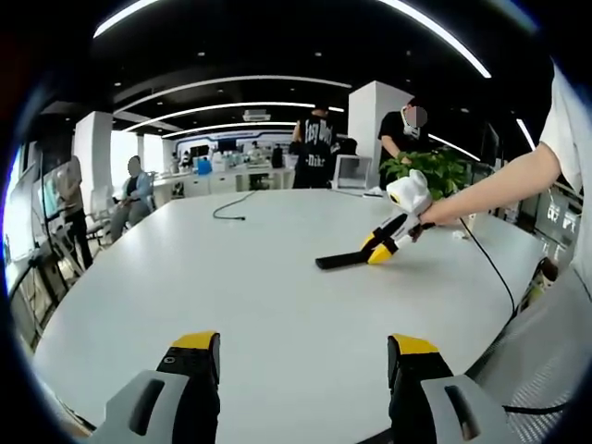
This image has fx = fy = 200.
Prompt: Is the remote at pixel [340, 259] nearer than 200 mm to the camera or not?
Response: no

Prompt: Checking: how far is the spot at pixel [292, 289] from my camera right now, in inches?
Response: 12.2 in

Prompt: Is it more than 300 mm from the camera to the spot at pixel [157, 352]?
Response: no

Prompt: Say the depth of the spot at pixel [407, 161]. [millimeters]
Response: 691 mm

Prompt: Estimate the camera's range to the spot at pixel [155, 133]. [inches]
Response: 165.5 in

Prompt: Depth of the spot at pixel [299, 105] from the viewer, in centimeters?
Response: 434.9 cm

